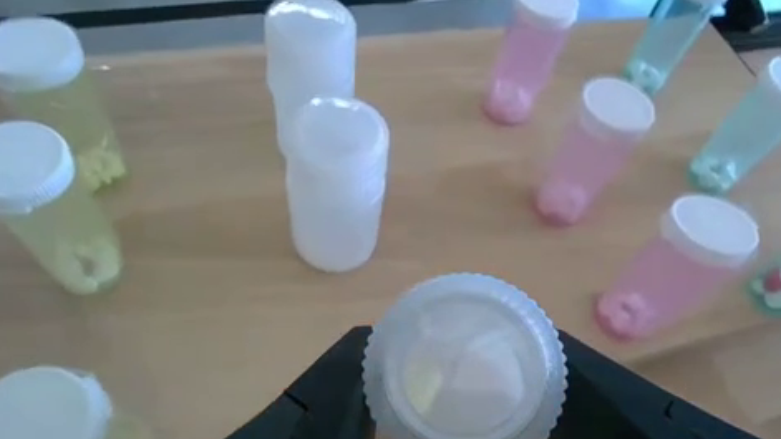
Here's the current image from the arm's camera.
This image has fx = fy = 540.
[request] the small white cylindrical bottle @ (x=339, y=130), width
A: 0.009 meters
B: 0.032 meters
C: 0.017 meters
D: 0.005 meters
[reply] B: 0.032 meters
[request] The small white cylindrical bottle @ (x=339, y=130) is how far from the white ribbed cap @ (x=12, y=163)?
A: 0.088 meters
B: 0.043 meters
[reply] A: 0.088 meters
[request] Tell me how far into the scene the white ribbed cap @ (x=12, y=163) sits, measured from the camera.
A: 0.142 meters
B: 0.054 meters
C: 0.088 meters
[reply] A: 0.142 meters
